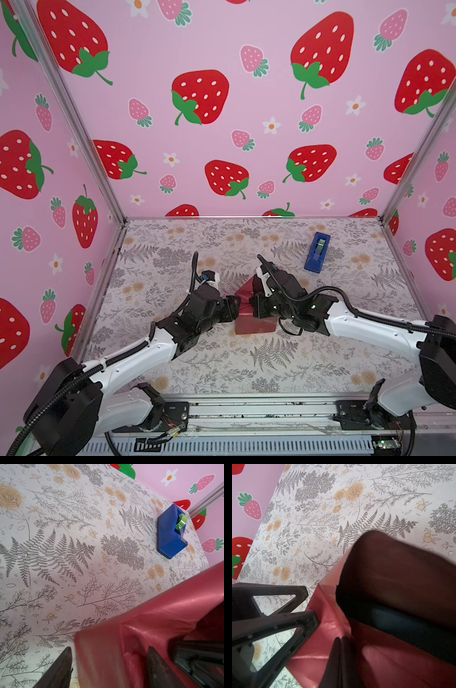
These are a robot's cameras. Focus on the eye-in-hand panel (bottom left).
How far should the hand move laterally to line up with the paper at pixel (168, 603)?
Right 0.045 m.
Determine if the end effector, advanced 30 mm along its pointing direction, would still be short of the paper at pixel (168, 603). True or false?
False.
